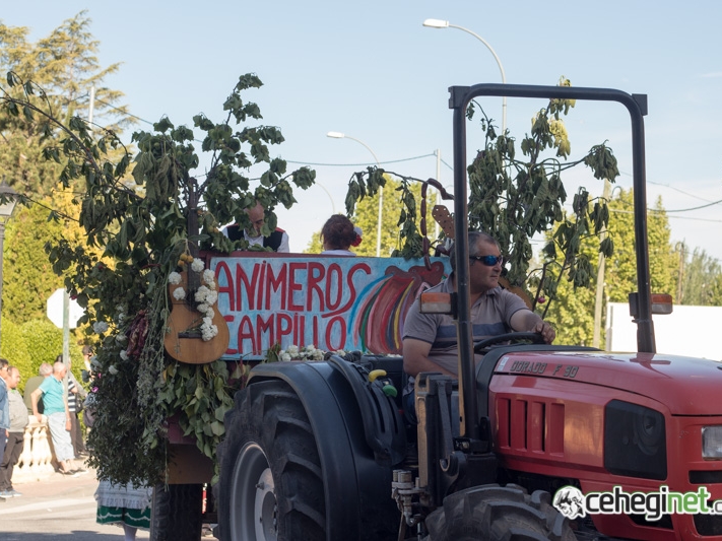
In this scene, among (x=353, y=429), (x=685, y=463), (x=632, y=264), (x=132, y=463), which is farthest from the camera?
(x=632, y=264)

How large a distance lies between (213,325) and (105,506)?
8.58ft

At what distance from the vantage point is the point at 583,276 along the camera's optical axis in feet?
22.5

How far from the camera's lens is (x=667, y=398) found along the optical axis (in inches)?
146

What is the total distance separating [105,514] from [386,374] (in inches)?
161

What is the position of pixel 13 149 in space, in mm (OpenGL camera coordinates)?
(-11212, 3901, -36919)

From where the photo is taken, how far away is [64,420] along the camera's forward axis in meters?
17.7

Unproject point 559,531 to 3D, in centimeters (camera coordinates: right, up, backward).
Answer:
(60, -79, -346)

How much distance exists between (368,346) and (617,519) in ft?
10.3

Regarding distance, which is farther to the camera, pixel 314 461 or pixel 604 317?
pixel 604 317

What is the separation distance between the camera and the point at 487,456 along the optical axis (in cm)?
415

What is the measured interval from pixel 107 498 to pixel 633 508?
5.53m

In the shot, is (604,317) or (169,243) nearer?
(169,243)

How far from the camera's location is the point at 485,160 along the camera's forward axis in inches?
268

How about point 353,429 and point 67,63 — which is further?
point 67,63

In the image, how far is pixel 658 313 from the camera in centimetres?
464

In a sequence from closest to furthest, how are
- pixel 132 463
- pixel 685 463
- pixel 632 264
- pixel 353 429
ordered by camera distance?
pixel 685 463 < pixel 353 429 < pixel 132 463 < pixel 632 264

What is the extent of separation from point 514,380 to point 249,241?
3.20 meters

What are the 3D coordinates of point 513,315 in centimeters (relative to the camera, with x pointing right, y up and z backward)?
(70, -21, -523)

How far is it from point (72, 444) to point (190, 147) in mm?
13881

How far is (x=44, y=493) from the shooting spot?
608 inches

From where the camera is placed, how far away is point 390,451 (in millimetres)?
4730

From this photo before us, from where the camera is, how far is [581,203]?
6562mm
